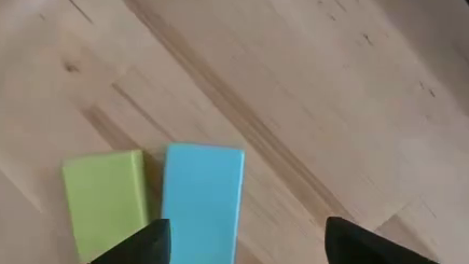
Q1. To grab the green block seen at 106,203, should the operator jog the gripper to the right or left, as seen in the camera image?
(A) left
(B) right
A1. (A)

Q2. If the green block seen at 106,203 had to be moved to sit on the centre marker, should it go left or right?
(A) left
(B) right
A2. (B)

